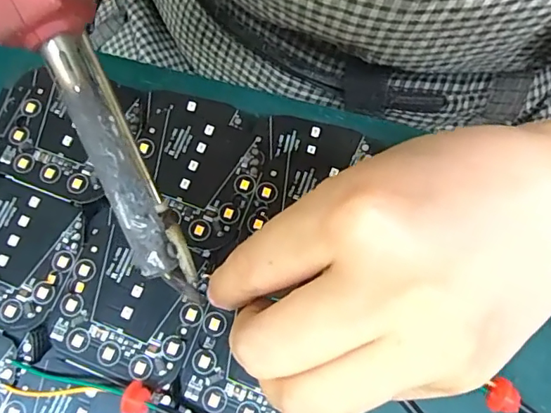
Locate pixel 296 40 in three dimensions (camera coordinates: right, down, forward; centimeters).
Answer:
(1.1, -9.2, 27.5)

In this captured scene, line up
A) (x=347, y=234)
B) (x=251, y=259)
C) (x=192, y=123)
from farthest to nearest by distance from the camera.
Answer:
(x=192, y=123)
(x=251, y=259)
(x=347, y=234)

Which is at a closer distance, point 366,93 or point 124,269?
point 124,269

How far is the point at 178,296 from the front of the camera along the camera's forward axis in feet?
0.612

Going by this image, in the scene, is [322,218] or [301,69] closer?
[322,218]

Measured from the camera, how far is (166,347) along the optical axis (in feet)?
0.593

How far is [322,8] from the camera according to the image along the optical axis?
0.619ft

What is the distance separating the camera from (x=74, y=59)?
0.490ft

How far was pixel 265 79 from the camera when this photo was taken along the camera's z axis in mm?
311

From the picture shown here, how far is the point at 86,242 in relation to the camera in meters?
0.192

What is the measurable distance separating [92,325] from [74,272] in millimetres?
22

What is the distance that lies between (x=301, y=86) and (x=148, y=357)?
0.187m

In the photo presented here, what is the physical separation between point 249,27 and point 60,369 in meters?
0.206

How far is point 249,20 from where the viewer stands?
0.932 feet

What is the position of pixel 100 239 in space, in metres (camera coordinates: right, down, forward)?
(-0.069, 0.013, 0.192)

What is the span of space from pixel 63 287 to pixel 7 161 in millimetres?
60

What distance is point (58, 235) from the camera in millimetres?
190

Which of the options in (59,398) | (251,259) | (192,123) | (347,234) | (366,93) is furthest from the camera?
(366,93)

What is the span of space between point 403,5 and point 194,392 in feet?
0.499

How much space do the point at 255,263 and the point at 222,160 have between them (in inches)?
2.86

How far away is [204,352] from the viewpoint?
18.1 cm

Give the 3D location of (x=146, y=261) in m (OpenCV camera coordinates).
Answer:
(-0.042, 0.018, 0.160)

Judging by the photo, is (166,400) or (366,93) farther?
(366,93)
